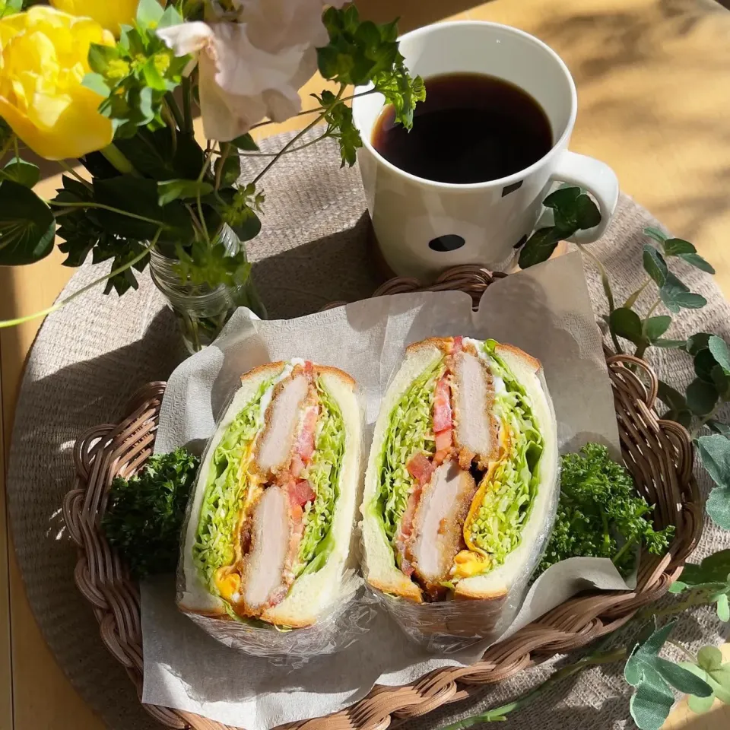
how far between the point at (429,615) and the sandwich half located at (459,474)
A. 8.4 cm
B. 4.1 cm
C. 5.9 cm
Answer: C. 5.9 cm
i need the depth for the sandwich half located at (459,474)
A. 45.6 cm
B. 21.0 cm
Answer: A. 45.6 cm
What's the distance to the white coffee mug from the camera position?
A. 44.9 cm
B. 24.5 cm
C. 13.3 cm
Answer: A. 44.9 cm
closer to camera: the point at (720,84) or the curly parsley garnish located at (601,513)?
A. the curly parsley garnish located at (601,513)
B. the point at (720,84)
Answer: A. the curly parsley garnish located at (601,513)
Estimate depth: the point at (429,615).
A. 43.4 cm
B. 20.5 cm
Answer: A. 43.4 cm
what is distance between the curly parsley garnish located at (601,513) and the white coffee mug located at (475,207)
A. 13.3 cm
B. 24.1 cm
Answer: A. 13.3 cm
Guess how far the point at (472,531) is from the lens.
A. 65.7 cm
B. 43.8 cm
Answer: B. 43.8 cm
